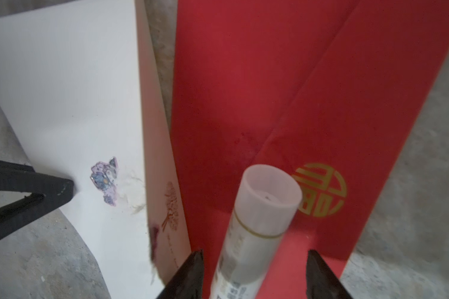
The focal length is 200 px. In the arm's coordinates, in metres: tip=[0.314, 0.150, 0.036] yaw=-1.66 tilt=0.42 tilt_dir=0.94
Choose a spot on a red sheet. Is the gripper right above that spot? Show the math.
Red sheet: at (314, 41)
Going straight down, the gripper lands at: (247, 263)
Gap right in the image: about 0.022 m
Gap up in the image: about 0.091 m
Image right, in the arm's axes = (cos(yaw), sin(yaw)) = (cos(-1.66), sin(-1.66)) = (-0.089, -0.996)
Image up, in the arm's axes = (-sin(yaw), cos(yaw)) = (0.996, -0.089)
Move = gap right * image right + gap up * image up = 0.022 * (-0.089, -0.996) + 0.091 * (0.996, -0.089) = (0.089, -0.030) m
Target = tip + move = (0.314, 0.150) + (0.089, -0.030) = (0.403, 0.120) m
Length of the move = sqrt(0.089^2 + (-0.030)^2) = 0.094 m
Lined up (within 0.02 m)? 0.094 >= 0.02, so no
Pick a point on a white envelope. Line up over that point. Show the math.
White envelope: at (64, 60)
Going straight down, the gripper lands at: (247, 263)
Gap right in the image: about -0.130 m
Gap up in the image: about 0.092 m
Image right, in the arm's axes = (cos(yaw), sin(yaw)) = (cos(-1.66), sin(-1.66)) = (-0.089, -0.996)
Image up, in the arm's axes = (-sin(yaw), cos(yaw)) = (0.996, -0.089)
Move = gap right * image right + gap up * image up = -0.130 * (-0.089, -0.996) + 0.092 * (0.996, -0.089) = (0.103, 0.121) m
Target = tip + move = (0.314, 0.150) + (0.103, 0.121) = (0.417, 0.271) m
Length of the move = sqrt(0.103^2 + 0.121^2) = 0.159 m
Already lined up (within 0.02 m)? 0.159 >= 0.02, so no
